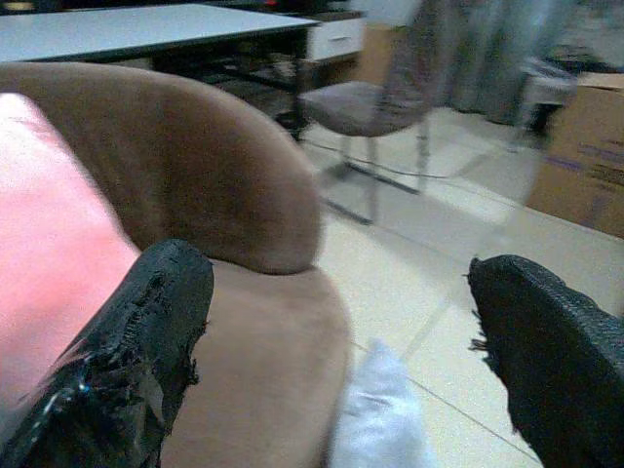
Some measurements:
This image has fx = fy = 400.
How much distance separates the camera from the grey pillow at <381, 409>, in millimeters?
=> about 595 mm
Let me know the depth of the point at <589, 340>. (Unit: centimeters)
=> about 6.3 cm
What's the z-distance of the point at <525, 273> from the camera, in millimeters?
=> about 80 mm
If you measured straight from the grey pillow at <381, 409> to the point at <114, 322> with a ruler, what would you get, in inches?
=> about 23.8 in
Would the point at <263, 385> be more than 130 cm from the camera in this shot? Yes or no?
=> no
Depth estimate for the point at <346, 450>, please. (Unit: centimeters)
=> about 55.6 cm
